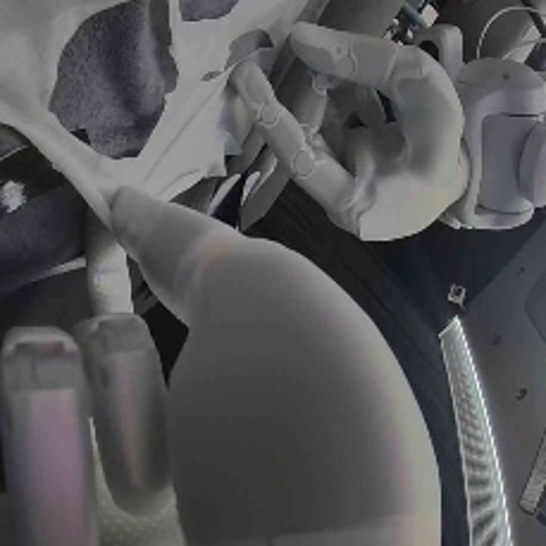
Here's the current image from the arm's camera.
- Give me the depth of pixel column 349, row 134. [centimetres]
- approximately 19.2 centimetres
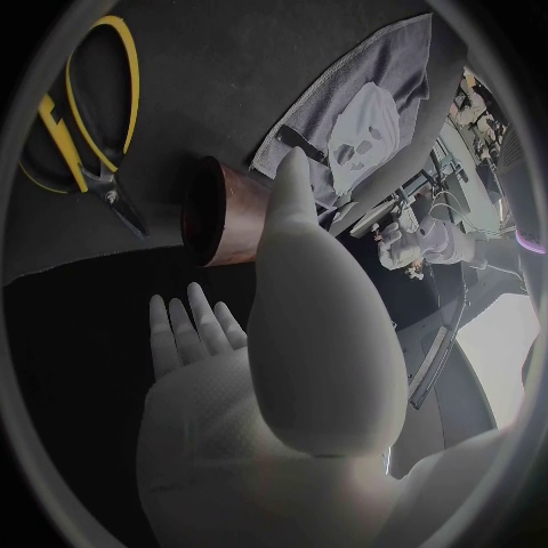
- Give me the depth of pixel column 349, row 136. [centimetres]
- approximately 17.8 centimetres
